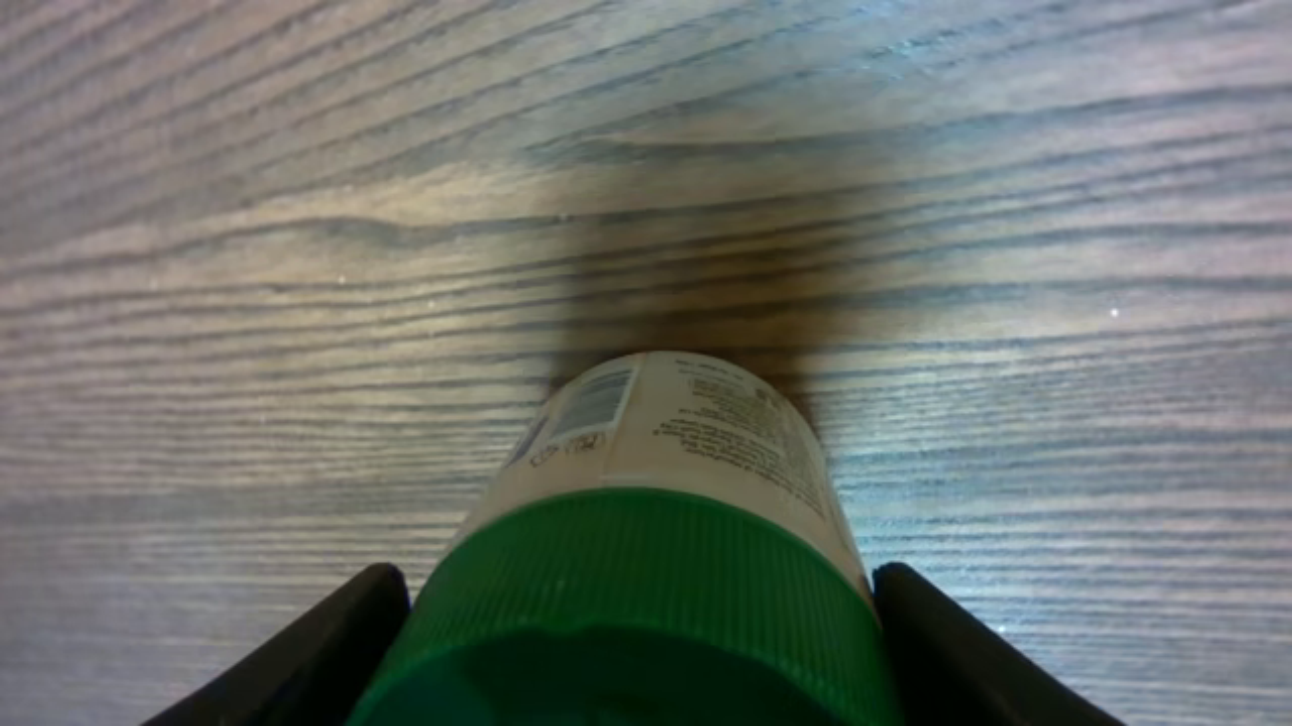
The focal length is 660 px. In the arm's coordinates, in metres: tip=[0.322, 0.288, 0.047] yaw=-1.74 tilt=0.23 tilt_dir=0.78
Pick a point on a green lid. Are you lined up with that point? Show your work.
Green lid: pixel (630, 606)
Going straight down, the gripper lands at: (687, 445)
Offset right in the picture: about 0.005 m (measured parallel to the ground, though from here the point appears left of the landing spot)
Offset up in the picture: about 0.022 m (measured parallel to the ground, though from here the point appears below the landing spot)
Picture right, in the arm's axes = (cos(yaw), sin(yaw)) = (cos(-1.74), sin(-1.74)) = (-0.168, -0.986)
Picture up, in the arm's axes = (-sin(yaw), cos(yaw)) = (0.986, -0.168)
Move = offset right * picture right + offset up * picture up = 0.005 * (-0.168, -0.986) + 0.022 * (0.986, -0.168) = (0.021, -0.009) m
New position = tip + move = (0.322, 0.288) + (0.021, -0.009) = (0.343, 0.279) m
Distance to move = sqrt(0.021^2 + (-0.009)^2) = 0.023 m
Lined up (within 0.02 m)? 0.023 >= 0.02, so no
